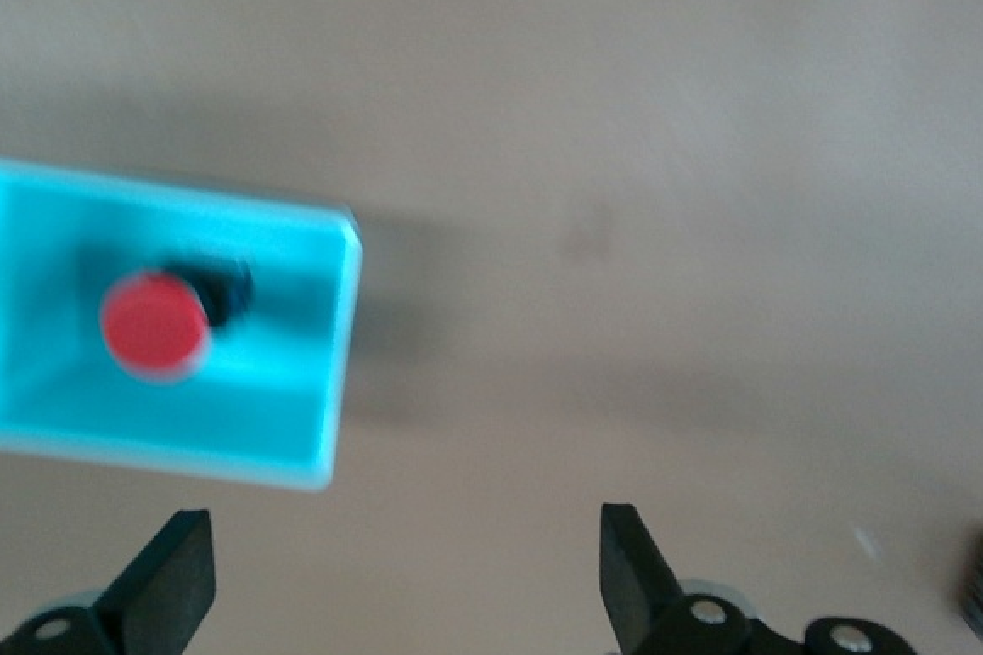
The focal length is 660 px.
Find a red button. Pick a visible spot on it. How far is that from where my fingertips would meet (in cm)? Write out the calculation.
Where the fingertips would meet: pixel (410, 522), depth ≈ 16.4 cm
Red button: pixel (153, 321), depth ≈ 23.7 cm
Forward = object depth - fingertip depth = 23.7 - 16.4 = 7.3 cm
Right of the fingertips ≈ -9.8 cm
Down from the fingertips ≈ -4.5 cm
Total distance = √(forward² + right² + down²) = √(7.3² + (-9.8)² + (-4.5)²) = 13.0 cm
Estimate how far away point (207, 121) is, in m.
0.301
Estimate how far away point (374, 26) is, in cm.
29.4
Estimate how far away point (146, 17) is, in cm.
29.0
